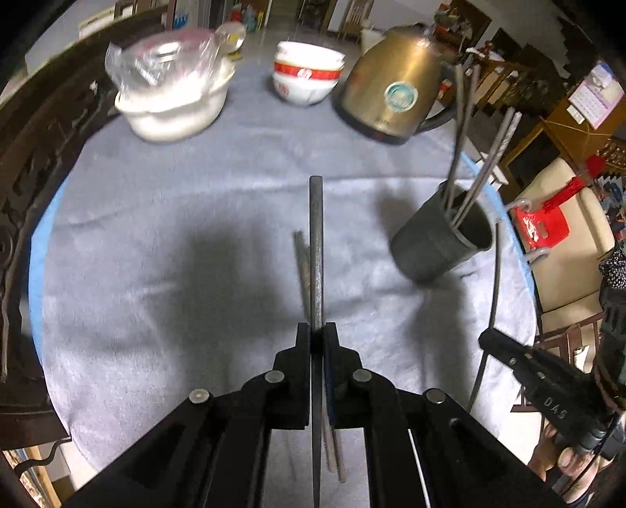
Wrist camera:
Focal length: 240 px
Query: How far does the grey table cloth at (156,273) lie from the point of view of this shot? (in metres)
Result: 0.206 metres
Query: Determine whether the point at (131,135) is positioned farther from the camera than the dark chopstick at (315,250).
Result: Yes
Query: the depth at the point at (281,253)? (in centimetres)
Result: 24.6 centimetres
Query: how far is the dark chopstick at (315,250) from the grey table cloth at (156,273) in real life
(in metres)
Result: 0.182 metres
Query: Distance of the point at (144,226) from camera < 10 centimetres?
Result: No
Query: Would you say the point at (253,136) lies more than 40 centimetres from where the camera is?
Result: No
